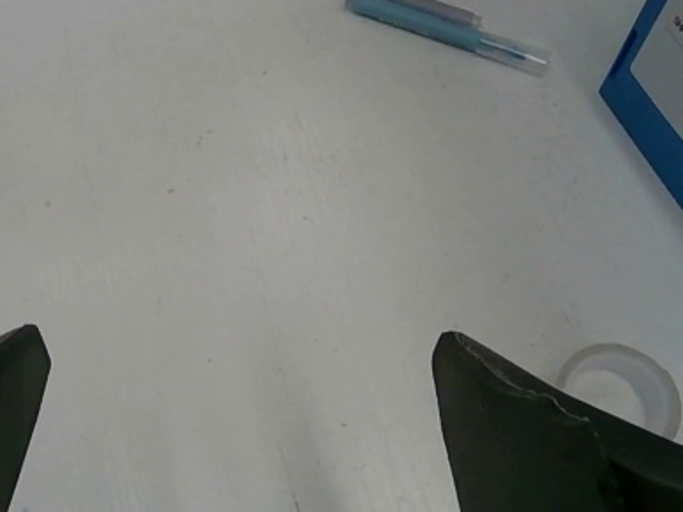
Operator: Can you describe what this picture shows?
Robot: Two dark gripper fingers reach over a scuffed whitish surface with a teal pen at the top, part of a blue-edged object at the upper right and a pale translucent ring at the lower right.
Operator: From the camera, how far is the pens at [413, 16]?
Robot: 15.7 in.
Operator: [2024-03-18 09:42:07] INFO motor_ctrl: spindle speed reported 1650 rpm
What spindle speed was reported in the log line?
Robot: The reported spindle speed was 1650 rpm.
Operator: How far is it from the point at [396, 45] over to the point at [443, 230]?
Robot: 4.8 in.
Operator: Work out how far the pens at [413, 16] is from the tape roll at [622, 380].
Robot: 8.8 in.
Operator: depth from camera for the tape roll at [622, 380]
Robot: 12.5 in.
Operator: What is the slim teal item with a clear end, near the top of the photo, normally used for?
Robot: It is normally used for writing or marking.
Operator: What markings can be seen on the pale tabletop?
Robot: Small dark specks and faint scuffs
